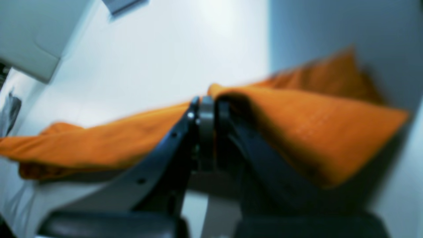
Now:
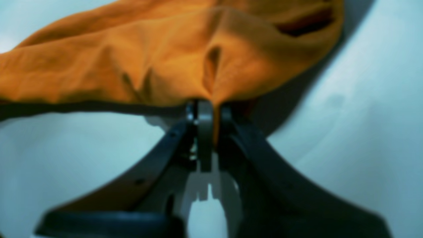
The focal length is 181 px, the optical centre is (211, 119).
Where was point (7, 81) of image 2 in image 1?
[106, 164]
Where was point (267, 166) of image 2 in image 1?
on the gripper
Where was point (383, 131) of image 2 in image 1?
out of view
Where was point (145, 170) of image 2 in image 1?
on the gripper
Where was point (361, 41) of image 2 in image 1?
[411, 141]
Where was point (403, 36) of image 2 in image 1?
out of view
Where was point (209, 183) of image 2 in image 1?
out of view
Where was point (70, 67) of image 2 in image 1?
hidden
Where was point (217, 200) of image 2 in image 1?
out of view
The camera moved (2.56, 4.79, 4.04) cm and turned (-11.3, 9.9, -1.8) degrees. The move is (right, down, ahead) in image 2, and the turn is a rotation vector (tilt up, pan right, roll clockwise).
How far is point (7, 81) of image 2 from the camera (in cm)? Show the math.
Same point in image 1: (106, 164)
Lens distortion: too large to triangulate
Depth by eye ≈ 18.0 cm
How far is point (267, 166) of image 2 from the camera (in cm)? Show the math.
Same point in image 1: it moves with the camera, so can't triangulate
Depth by eye ≈ 6.3 cm
